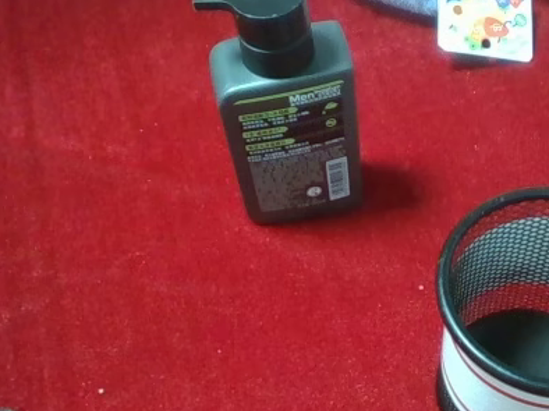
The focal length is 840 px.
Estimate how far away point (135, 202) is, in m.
0.48
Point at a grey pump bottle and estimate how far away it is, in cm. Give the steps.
Position in the image: (283, 75)
Opposite edges: (220, 108), (353, 78)
Apparent size = sqrt((353 - 220)^2 + (108 - 78)^2) = 136 px
Real size ≈ 6.2 cm
Depth = focal length * real size / apparent size = 840 * 6.2 / 136 = 38.3 cm
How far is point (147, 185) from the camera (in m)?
0.48
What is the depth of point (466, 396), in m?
0.34
